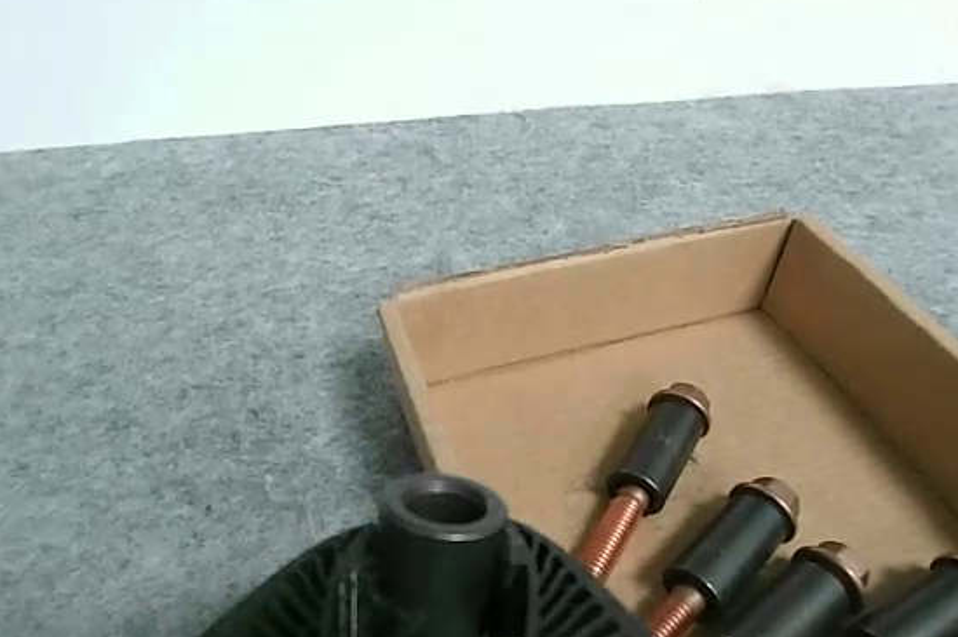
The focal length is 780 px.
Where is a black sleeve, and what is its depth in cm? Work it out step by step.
Pixel: (429, 589)
Endpoints: (358, 584), (487, 619)
Apparent size = √((487 − 358)² + (619 − 584)²) = 134 px
Real size ≈ 1.9 cm
Depth = focal length × real size ÷ apparent size = 780 × 1.9 ÷ 134 = 11.1 cm
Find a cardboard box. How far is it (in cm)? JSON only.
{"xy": [579, 286], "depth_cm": 26.4}
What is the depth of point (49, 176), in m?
0.38
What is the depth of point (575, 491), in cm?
23.7
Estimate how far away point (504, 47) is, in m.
0.41
